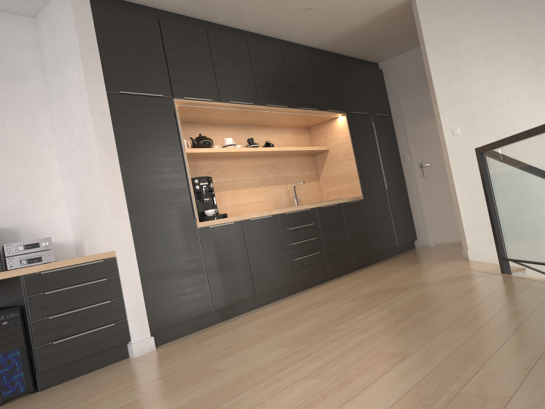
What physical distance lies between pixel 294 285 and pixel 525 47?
3349 mm

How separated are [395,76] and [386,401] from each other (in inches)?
224

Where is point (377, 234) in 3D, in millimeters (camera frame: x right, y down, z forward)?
(1315, 370, 5906)

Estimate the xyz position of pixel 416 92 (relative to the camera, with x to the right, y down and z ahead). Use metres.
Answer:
(1.97, -1.53, 6.47)

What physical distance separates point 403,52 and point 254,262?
158 inches

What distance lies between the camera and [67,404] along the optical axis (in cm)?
247

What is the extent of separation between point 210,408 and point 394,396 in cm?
77

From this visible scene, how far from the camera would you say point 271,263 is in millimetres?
4419

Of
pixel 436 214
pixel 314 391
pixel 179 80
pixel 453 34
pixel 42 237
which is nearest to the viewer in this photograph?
pixel 314 391

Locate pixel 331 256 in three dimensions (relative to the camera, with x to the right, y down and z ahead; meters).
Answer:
(0.64, 0.57, 5.13)

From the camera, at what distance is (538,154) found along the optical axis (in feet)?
9.84

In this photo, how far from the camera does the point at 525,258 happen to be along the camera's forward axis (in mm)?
3378

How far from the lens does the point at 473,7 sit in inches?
188

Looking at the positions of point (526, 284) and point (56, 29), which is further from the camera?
point (56, 29)

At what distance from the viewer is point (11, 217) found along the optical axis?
3400 mm

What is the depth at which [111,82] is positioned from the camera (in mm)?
3503

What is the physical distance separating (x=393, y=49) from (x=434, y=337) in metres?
4.83

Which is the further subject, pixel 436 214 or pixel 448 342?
pixel 436 214

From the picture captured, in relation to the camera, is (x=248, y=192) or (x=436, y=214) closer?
(x=248, y=192)

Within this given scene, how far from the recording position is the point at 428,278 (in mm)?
4102

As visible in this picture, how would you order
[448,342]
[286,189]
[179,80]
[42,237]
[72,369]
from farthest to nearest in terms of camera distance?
1. [286,189]
2. [179,80]
3. [42,237]
4. [72,369]
5. [448,342]

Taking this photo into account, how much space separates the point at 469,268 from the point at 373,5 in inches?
108

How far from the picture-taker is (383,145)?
641cm
